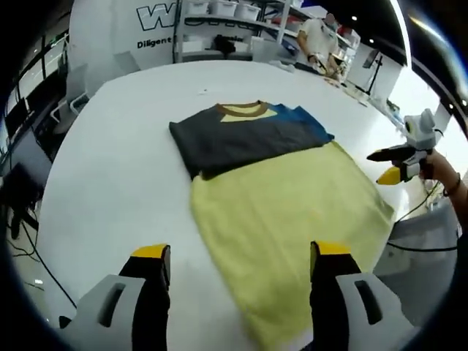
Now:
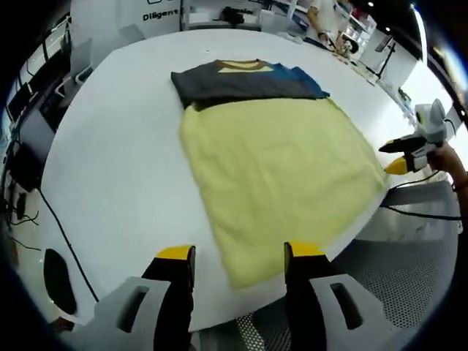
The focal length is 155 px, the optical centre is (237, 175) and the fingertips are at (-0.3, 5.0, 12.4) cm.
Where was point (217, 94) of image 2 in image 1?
[225, 160]
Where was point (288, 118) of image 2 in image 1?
[300, 179]
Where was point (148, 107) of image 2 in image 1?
[148, 168]
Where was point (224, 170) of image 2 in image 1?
[244, 255]
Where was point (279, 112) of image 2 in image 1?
[291, 173]
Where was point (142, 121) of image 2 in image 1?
[143, 188]
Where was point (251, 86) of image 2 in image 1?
[257, 142]
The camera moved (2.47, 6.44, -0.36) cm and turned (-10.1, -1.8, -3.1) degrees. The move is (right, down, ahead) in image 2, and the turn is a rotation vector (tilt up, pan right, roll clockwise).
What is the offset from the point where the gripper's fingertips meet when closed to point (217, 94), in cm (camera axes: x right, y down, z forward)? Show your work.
Same point in image 1: (225, 160)
Lens distortion: too large to triangulate
Estimated depth ≈ 23.5 cm
Right of the camera ≈ -3.4 cm
Down from the camera ≈ -13.6 cm
Offset = (right, down, depth) - fingertips = (-3.4, -13.6, 23.5) - (-0.3, 5.0, 12.4) = (-3.1, -18.6, 11.1) cm
Between the fingers? no
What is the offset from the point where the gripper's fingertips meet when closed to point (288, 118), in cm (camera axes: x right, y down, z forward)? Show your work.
Same point in image 1: (300, 179)
Lens distortion: too large to triangulate
Estimated depth ≈ 23.7 cm
Right of the camera ≈ 8.5 cm
Down from the camera ≈ -9.6 cm
Offset = (right, down, depth) - fingertips = (8.5, -9.6, 23.7) - (-0.3, 5.0, 12.4) = (8.8, -14.6, 11.3) cm
Between the fingers? no
